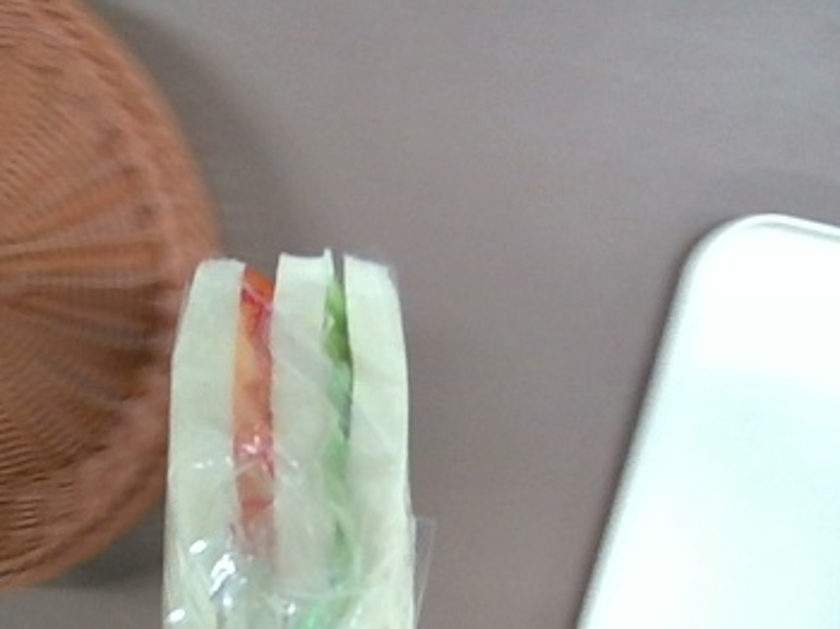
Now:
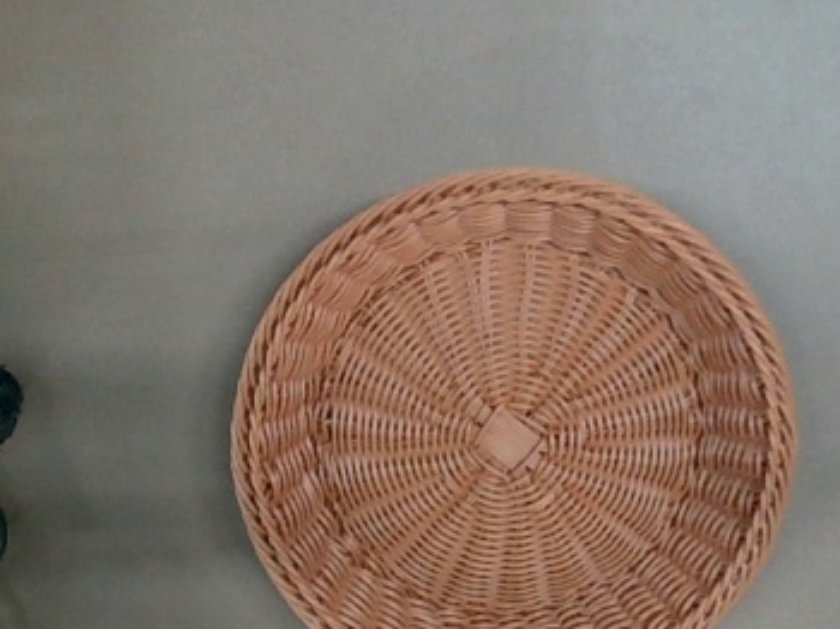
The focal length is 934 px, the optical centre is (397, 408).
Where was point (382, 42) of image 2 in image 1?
out of view
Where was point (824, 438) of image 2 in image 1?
hidden
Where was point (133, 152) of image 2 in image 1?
out of view
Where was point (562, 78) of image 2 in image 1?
out of view
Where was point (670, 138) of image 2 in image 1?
out of view
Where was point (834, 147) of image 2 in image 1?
[359, 7]
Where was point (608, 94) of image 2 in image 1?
out of view
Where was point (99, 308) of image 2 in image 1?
out of view
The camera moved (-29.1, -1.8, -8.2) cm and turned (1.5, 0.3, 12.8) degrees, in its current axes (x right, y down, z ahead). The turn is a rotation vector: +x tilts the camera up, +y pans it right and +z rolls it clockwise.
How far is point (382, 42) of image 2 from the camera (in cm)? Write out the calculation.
Same point in image 1: out of view, so can't triangulate
Estimated depth ~ 49.3 cm
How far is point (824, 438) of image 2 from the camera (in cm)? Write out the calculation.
Same point in image 1: hidden, so can't triangulate
Estimated depth ~ 53.6 cm
